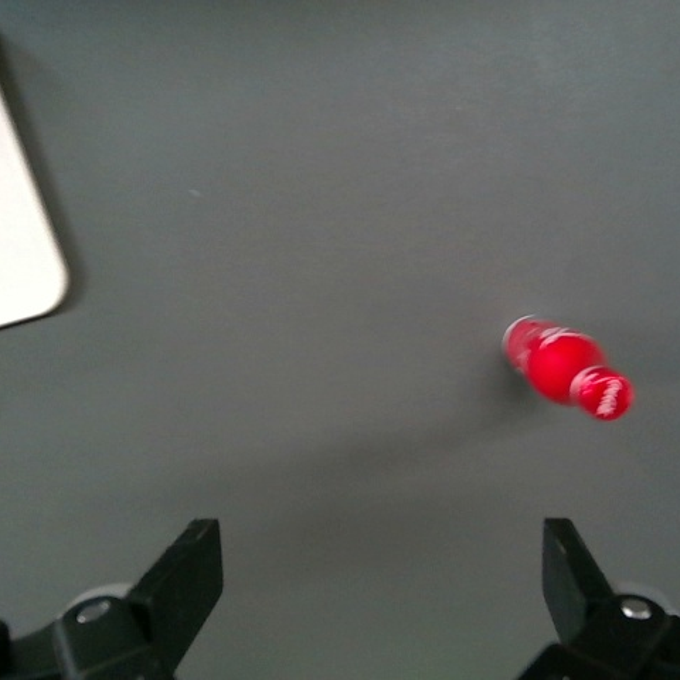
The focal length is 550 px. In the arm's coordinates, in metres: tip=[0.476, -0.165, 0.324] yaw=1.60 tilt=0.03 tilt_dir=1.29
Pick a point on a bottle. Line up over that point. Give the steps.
Bottle: at (560, 360)
Where the gripper would land: (389, 351)
Offset right in the picture ~ 0.109 m
Offset up in the picture ~ 0.013 m
Picture right, in the arm's axes = (cos(yaw), sin(yaw)) = (cos(1.60), sin(1.60)) = (-0.029, 1.000)
Picture up, in the arm's axes = (-sin(yaw), cos(yaw)) = (-1.000, -0.029)
Move = offset right * picture right + offset up * picture up = 0.109 * (-0.029, 1.000) + 0.013 * (-1.000, -0.029) = (-0.016, 0.109) m
Goal = tip + move = (0.476, -0.165) + (-0.016, 0.109) = (0.460, -0.056) m
Distance to move = sqrt((-0.016)**2 + 0.109**2) = 0.110 m
Lined up already (within 0.02 m)? 0.110 >= 0.02, so no
